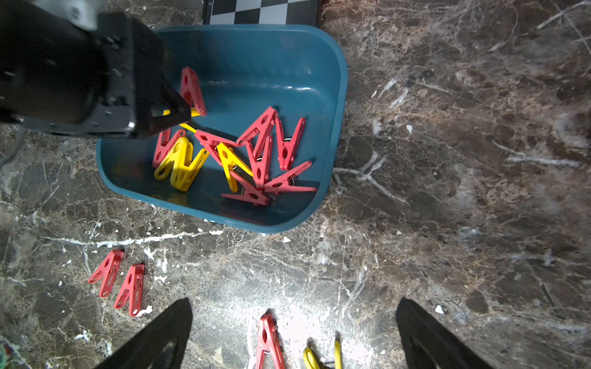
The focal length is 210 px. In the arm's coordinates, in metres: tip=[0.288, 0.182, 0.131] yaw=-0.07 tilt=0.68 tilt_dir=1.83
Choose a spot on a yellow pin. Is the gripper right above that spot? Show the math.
Yellow pin: pixel (231, 160)
Going straight down, the gripper lands at: (323, 264)
Offset right in the image ≈ -0.101 m
Offset up in the image ≈ 0.104 m
Image right, in the arm's axes = (cos(yaw), sin(yaw)) = (cos(-0.07), sin(-0.07)) = (0.998, -0.070)
Image up, in the arm's axes = (-sin(yaw), cos(yaw)) = (0.070, 0.998)
Move = offset right × image right + offset up × image up = -0.101 × (0.998, -0.070) + 0.104 × (0.070, 0.998) = (-0.094, 0.111) m
New position = tip + move = (0.288, 0.182) + (-0.094, 0.111) = (0.194, 0.293) m
Distance to move = √((-0.094)² + 0.111²) = 0.145 m
Lined up (within 0.02 m)? 0.145 ≥ 0.02, so no
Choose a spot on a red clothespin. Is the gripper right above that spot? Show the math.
Red clothespin: pixel (132, 287)
Going straight down, the gripper lands at: (323, 264)
Offset right in the image ≈ -0.228 m
Offset up in the image ≈ -0.033 m
Image right, in the arm's axes = (cos(yaw), sin(yaw)) = (cos(-0.07), sin(-0.07)) = (0.998, -0.070)
Image up, in the arm's axes = (-sin(yaw), cos(yaw)) = (0.070, 0.998)
Move = offset right × image right + offset up × image up = -0.228 × (0.998, -0.070) + (-0.033) × (0.070, 0.998) = (-0.230, -0.017) m
New position = tip + move = (0.288, 0.182) + (-0.230, -0.017) = (0.058, 0.165) m
Distance to move = √((-0.230)² + (-0.017)²) = 0.231 m
Lined up (within 0.02 m)? 0.231 ≥ 0.02, so no
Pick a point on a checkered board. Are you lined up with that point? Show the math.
Checkered board: pixel (278, 16)
Going straight down, the gripper lands at: (323, 264)
Offset right in the image ≈ -0.040 m
Offset up in the image ≈ 0.247 m
Image right, in the arm's axes = (cos(yaw), sin(yaw)) = (cos(-0.07), sin(-0.07)) = (0.998, -0.070)
Image up, in the arm's axes = (-sin(yaw), cos(yaw)) = (0.070, 0.998)
Move = offset right × image right + offset up × image up = -0.040 × (0.998, -0.070) + 0.247 × (0.070, 0.998) = (-0.023, 0.249) m
New position = tip + move = (0.288, 0.182) + (-0.023, 0.249) = (0.265, 0.431) m
Distance to move = √((-0.023)² + 0.249²) = 0.250 m
Lined up (within 0.02 m)? 0.250 ≥ 0.02, so no
